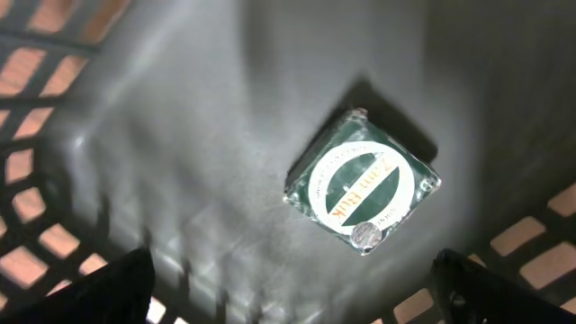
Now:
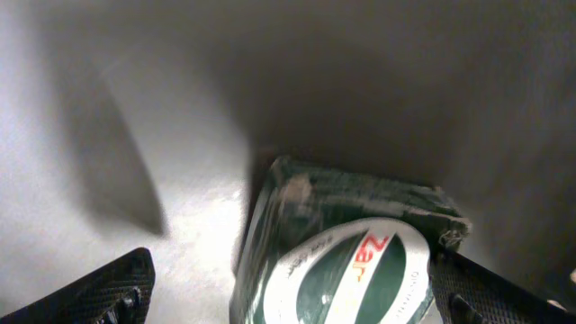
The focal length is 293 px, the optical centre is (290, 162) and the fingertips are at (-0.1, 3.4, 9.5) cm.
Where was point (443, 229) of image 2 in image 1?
[425, 175]
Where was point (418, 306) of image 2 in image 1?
[393, 223]
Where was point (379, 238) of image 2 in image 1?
[389, 163]
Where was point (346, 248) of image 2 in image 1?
[369, 159]
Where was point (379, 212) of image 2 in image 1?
[394, 146]
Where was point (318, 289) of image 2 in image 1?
[345, 177]
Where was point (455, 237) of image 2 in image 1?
[430, 185]
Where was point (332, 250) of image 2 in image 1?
[363, 155]
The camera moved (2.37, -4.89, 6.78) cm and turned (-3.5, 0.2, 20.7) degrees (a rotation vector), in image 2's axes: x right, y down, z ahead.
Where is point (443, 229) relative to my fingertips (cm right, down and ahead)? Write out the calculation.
Match in image 1: (425, 175)
Lens distortion: small
With the camera's turn undone = (425, 175) rotated by (3.5, -0.2, -20.7) degrees = (417, 109)
Shift in y = 109 - 229 = -120 px
Pixels from centre = 109 - 162 = -53 px
Depth = (focal length × move down - pixels from centre × move ahead) / shift = (293 × (-4.89) - (-53) × 6.78) / (-120) = (-1432.77 - (-359.34)) / (-120) = -1073.43 / (-120) = 8.9 cm
Right of the camera = (x - centre x) × depth / focal length = (443 - 290) × 8.9 / 293 = 4.6 cm
Down from the camera = (y - centre y) × depth / focal length = (229 - 162) × 8.9 / 293 = 2.0 cm
Offset = (right, down, depth) - fingertips = (4.6, 2.0, 8.9) - (-0.1, 3.4, 9.5) = (4.7, -1.4, -0.6) cm
Is that point where the fingertips would close? maybe
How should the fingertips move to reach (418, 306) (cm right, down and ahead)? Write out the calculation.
Match in image 1: (393, 223)
Lens distortion: small
With the camera's turn undone = (393, 223) rotated by (3.5, -0.2, -20.7) degrees = (403, 165)
Shift in y = 165 - 306 = -141 px
Pixels from centre = 165 - 162 = 3 px
Depth = (focal length × move down - pixels from centre × move ahead) / shift = (293 × (-4.89) - 3 × 6.78) / (-141) = (-1432.77 - 20.34) / (-141) = -1453.11 / (-141) = 10.3 cm
Right of the camera = (x - centre x) × depth / focal length = (418 - 290) × 10.3 / 293 = 4.5 cm
Down from the camera = (y - centre y) × depth / focal length = (306 - 162) × 10.3 / 293 = 5.1 cm
Offset = (right, down, depth) - fingertips = (4.5, 5.1, 10.3) - (-0.1, 3.4, 9.5) = (4.6, 1.7, 0.8) cm
Is that point where the fingertips would close? no
